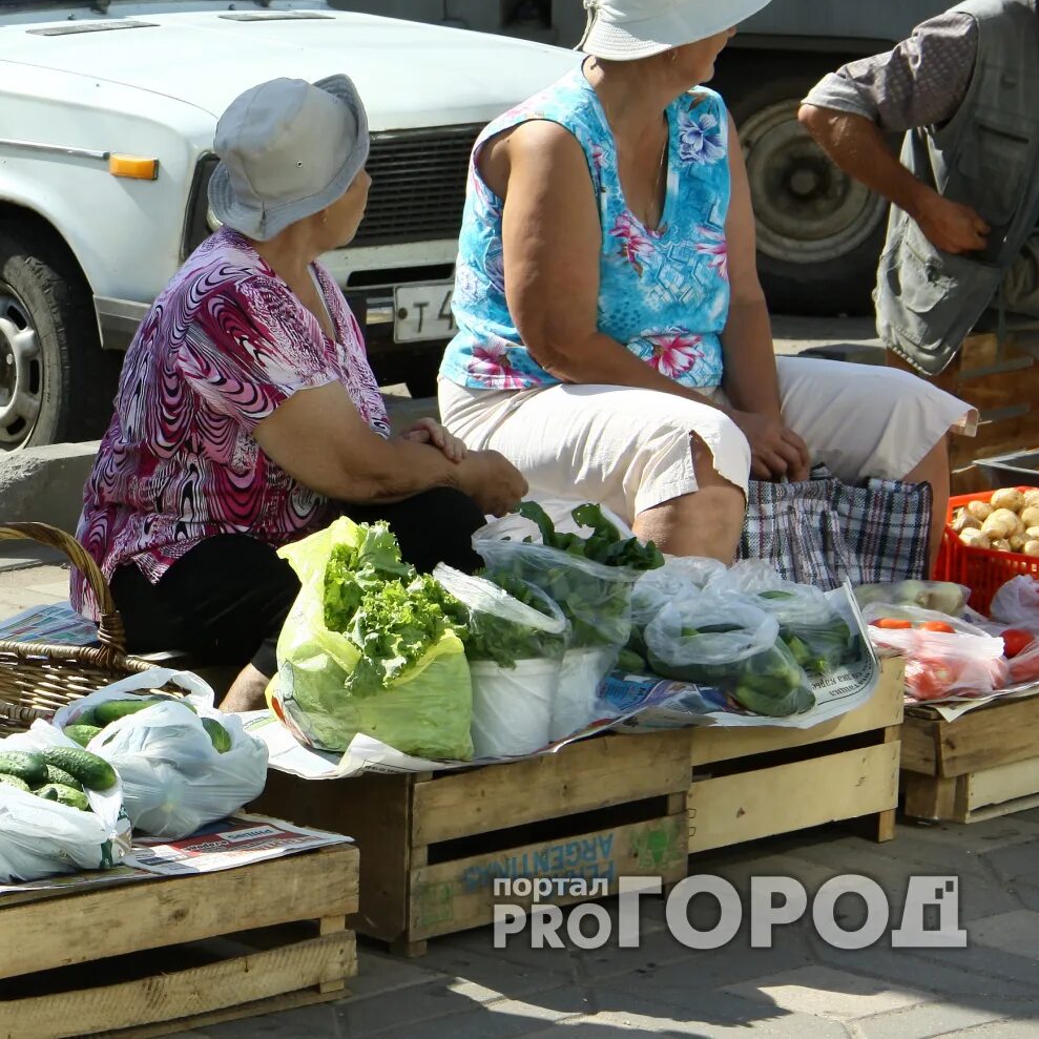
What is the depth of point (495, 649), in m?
8.289
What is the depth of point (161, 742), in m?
7.992
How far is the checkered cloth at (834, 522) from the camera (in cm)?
1053.9
